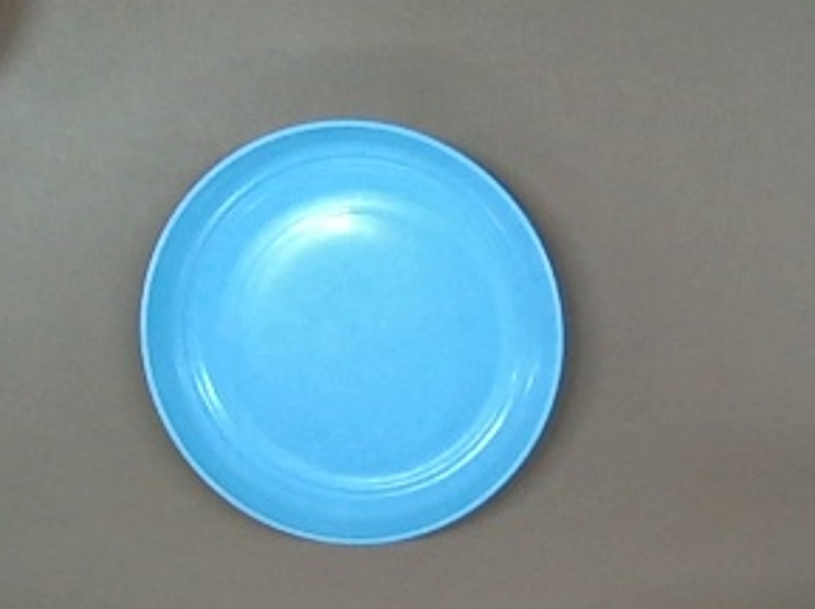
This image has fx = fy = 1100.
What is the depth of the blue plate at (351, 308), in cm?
51.6
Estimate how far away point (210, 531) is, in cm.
55.4
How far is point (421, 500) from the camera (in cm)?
53.2
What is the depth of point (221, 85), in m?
0.511
